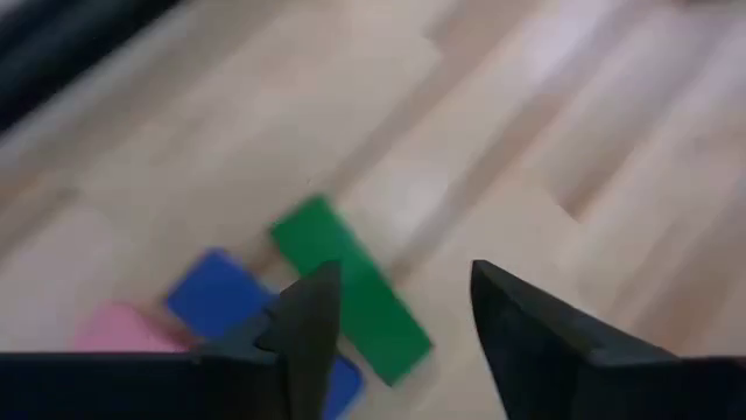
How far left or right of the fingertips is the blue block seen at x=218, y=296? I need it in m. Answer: Approximately 0.063 m to the left.
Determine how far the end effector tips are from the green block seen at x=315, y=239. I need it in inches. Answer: About 1.7 in.
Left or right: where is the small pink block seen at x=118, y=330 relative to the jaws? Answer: The small pink block seen at x=118, y=330? left.
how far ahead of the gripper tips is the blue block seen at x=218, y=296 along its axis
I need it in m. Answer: Close to 0.013 m.
